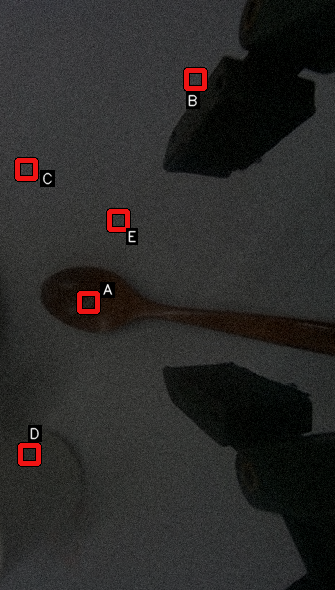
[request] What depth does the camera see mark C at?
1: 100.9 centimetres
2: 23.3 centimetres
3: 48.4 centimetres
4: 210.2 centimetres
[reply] 2
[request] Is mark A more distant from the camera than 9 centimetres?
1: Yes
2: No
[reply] 1
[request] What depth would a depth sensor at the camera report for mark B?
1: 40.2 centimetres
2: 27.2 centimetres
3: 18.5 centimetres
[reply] 3
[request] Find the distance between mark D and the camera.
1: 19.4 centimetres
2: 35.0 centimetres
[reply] 1
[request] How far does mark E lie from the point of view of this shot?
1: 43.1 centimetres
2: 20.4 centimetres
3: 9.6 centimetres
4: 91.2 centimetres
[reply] 2
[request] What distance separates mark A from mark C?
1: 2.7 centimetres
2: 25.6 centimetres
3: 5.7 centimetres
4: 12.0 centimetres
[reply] 4
